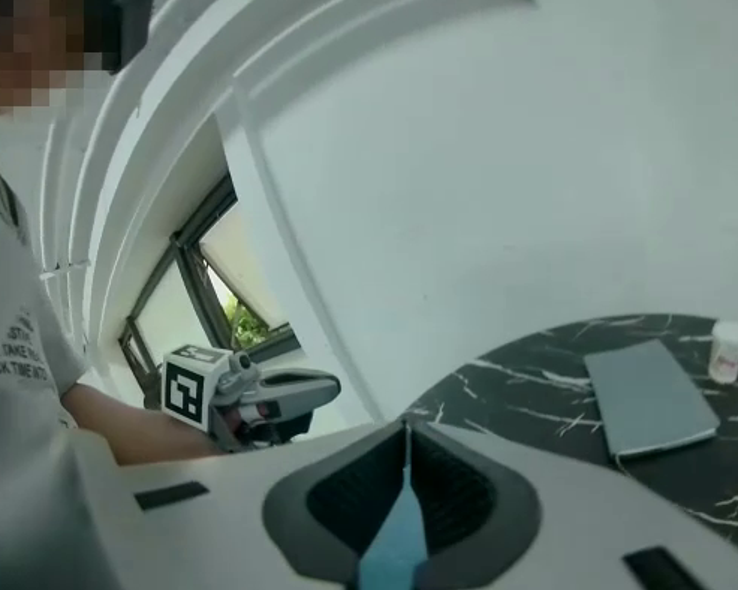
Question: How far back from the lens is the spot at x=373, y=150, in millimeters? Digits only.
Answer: 538

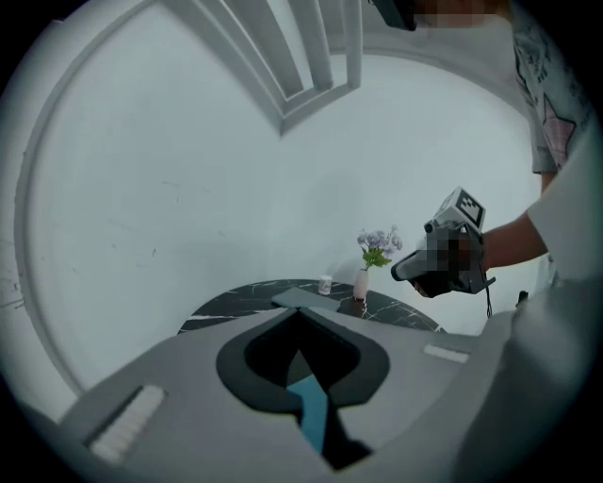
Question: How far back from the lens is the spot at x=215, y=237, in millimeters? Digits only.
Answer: 469

